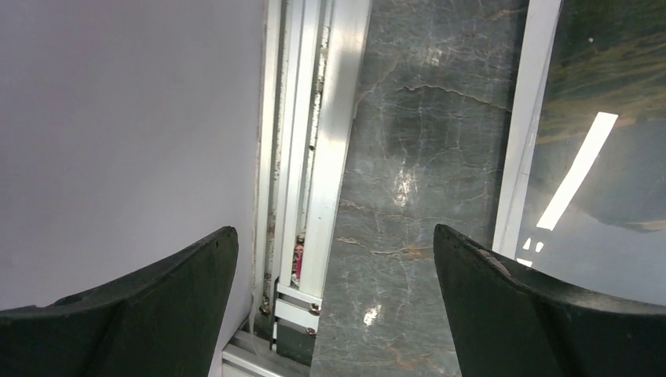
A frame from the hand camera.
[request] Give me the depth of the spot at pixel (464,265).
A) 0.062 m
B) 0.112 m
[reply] B
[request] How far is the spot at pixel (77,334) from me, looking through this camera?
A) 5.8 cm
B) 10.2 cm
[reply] A
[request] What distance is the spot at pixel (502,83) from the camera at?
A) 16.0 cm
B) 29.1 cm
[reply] A
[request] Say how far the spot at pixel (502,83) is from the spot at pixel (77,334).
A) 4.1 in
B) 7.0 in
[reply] B
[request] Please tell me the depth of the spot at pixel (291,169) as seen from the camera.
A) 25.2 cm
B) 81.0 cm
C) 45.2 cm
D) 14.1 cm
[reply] A
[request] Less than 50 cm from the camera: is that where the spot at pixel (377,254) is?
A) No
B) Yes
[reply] B
